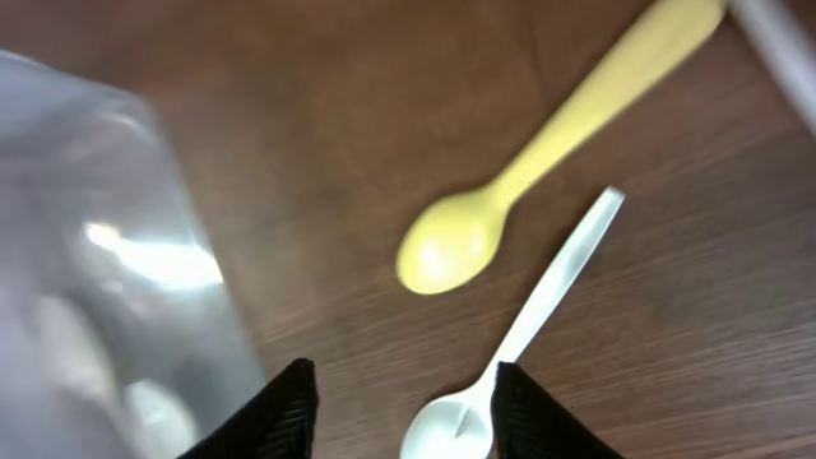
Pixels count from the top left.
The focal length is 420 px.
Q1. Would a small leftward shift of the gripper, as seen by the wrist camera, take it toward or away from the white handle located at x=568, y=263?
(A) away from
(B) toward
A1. (A) away from

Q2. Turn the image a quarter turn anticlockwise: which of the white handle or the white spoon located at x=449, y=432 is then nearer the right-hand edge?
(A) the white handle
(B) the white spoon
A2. (B) the white spoon

